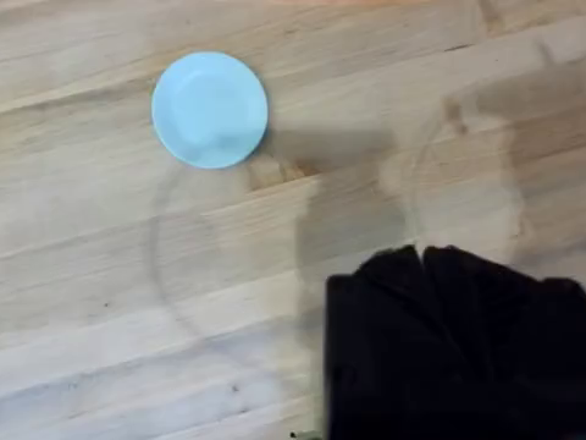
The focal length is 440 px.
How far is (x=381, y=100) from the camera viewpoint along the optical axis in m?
0.462

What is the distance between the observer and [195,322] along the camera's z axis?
1.566ft

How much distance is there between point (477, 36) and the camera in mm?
457

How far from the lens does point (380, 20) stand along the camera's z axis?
1.493ft

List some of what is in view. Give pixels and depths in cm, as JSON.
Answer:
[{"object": "light blue plate", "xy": [209, 108], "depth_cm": 45.6}]

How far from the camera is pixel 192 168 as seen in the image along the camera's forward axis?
1.525 ft

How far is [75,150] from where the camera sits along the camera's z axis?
1.516 feet

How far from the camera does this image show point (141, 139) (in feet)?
1.516

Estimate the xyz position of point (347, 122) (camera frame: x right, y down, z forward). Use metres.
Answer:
(0.057, -0.101, 0.463)

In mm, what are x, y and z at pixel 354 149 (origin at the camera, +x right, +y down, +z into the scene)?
(65, -74, 465)

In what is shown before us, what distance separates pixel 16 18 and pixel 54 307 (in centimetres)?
28.8

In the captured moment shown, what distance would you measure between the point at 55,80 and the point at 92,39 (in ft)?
0.177

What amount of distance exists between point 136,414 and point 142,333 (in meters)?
0.090

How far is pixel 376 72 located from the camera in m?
0.459

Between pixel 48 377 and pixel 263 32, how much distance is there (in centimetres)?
42.1
